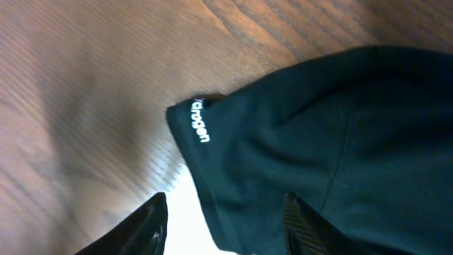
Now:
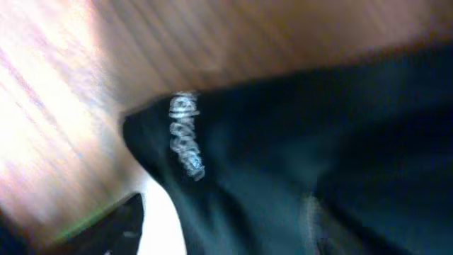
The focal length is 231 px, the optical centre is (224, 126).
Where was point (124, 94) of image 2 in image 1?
[67, 168]
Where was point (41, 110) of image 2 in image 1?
[21, 190]
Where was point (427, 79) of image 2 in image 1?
[177, 132]
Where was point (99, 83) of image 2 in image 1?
[54, 166]
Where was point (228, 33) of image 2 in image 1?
[107, 131]
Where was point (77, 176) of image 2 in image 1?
[44, 225]
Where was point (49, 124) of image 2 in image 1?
[26, 197]
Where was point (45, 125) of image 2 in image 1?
[24, 198]
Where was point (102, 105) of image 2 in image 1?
[56, 177]
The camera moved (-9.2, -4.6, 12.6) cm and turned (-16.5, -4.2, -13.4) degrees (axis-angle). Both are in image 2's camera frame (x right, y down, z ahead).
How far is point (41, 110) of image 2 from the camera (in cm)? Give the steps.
Match in image 1: (21, 190)
Lens distortion: small
Corrected for the turn = (21, 190) rotated by (16.5, 4.2, 13.4) degrees = (50, 78)
Disparity in y = 78 − 110 = -32 px
Pixels from centre = 78 − 126 = -48 px
Depth = (focal length × move down − pixels from centre × move ahead) ÷ disparity = (231 × (-4.6) − (-48) × 12.6) ÷ (-32) = (-1062.6 − (-604.8)) ÷ (-32) = -457.8 ÷ (-32) = 14.3 cm
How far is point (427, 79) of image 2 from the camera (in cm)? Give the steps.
Match in image 1: (177, 132)
Lens distortion: small
Corrected for the turn = (177, 132) rotated by (16.5, 4.2, 13.4) degrees = (201, 55)
Disparity in x = 201 − 427 = -226 px
Pixels from centre = 201 − 224 = -23 px
Depth = (focal length × move right − pixels from centre × move ahead) ÷ disparity = (231 × (-9.2) − (-23) × 12.6) ÷ (-226) = (-2125.2 − (-289.8)) ÷ (-226) = -1835.4 ÷ (-226) = 8.1 cm
